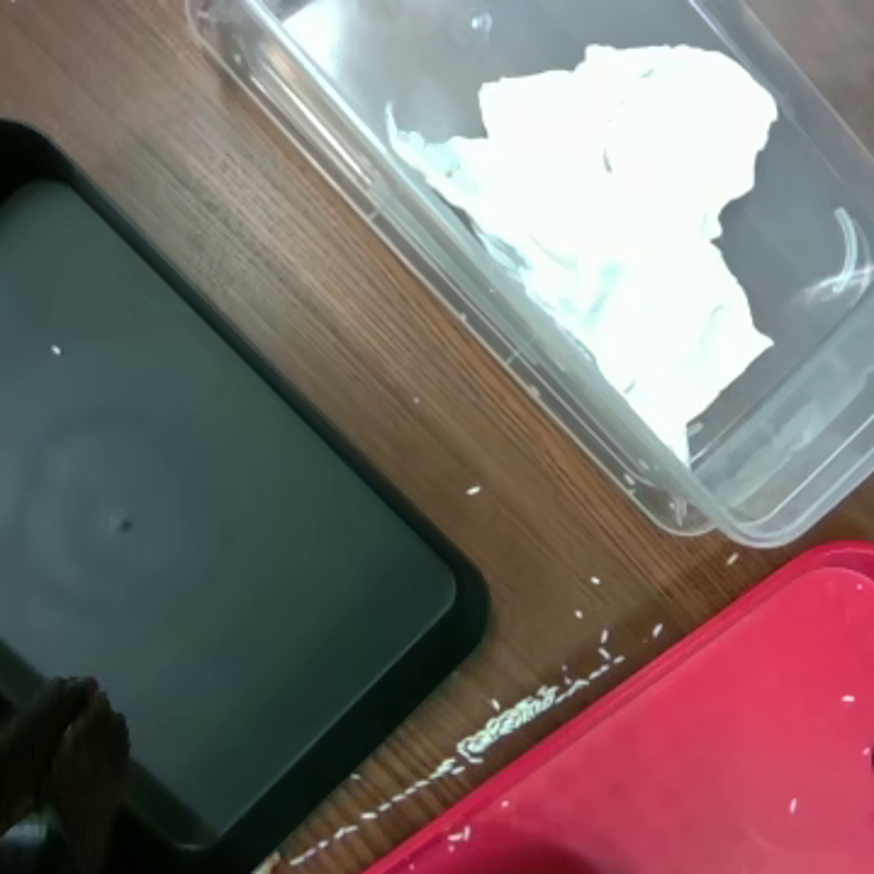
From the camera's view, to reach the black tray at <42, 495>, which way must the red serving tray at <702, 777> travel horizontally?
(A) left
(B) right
A
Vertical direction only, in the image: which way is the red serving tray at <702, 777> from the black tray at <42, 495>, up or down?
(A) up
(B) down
B
